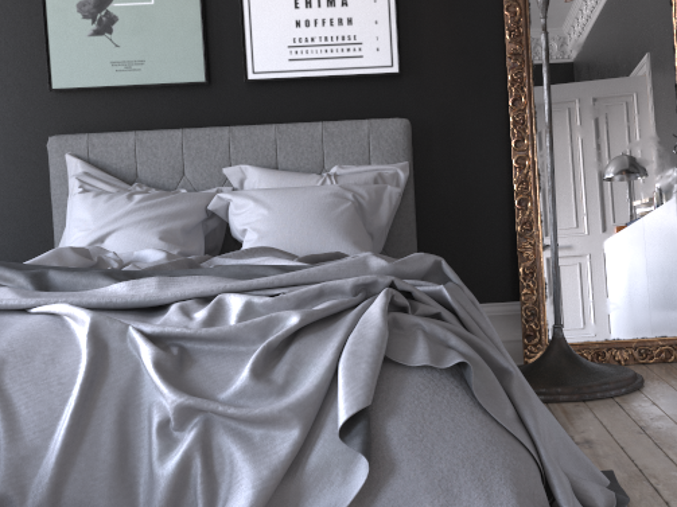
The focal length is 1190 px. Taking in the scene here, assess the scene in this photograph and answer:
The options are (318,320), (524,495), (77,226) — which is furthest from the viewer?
(77,226)

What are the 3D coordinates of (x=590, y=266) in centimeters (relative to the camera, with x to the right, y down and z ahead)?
(127, 7, 592)

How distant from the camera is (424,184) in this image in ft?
20.0

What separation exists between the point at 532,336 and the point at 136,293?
2615 mm

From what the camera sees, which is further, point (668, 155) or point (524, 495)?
point (668, 155)

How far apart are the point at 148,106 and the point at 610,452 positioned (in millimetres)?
3082

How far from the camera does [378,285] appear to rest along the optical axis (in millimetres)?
3628

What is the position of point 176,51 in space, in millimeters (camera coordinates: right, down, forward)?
(-801, -1009, 6052)

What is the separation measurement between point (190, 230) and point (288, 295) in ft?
6.71

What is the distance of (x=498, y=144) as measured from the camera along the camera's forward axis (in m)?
6.07

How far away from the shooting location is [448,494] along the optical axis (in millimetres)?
3206

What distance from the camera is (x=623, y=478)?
387cm

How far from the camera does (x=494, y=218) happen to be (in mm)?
6097

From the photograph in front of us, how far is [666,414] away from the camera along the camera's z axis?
4743mm

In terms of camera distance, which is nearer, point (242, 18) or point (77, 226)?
point (77, 226)

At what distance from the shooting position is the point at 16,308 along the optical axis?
3.78 metres

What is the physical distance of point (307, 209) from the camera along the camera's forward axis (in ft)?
17.8

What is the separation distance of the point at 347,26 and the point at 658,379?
7.61 feet

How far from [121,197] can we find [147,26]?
1.00 metres

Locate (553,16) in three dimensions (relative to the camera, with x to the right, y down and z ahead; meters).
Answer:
(1.09, -1.20, 5.95)

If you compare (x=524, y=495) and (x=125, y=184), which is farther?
(x=125, y=184)

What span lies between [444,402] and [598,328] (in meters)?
2.76

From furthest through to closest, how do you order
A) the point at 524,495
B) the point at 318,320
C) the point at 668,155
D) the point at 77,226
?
the point at 668,155, the point at 77,226, the point at 318,320, the point at 524,495
